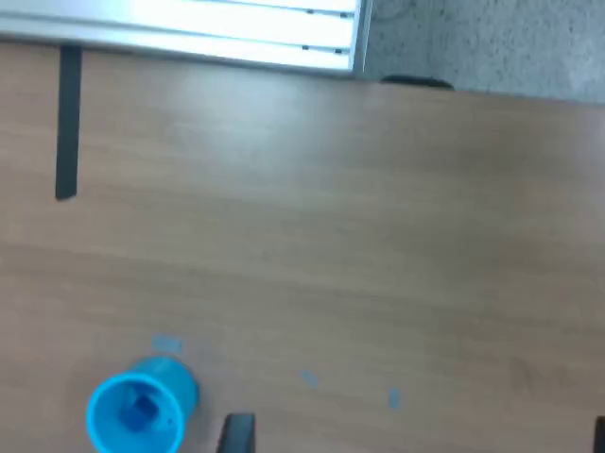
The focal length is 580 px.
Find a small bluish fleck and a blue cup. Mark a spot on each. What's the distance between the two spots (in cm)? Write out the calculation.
Small bluish fleck: pixel (307, 377), depth ≈ 62.3 cm
Blue cup: pixel (139, 410), depth ≈ 61.7 cm
Difference across the image ≈ 18.1 cm
Depth difference = 62.3 - 61.7 = 0.6 cm
Straight-line distance = √(difference across the image² + depth difference²) = √(18.1² + 0.6²) = 18.1 cm
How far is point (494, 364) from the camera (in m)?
0.60
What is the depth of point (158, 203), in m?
0.61
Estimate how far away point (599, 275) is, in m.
0.57
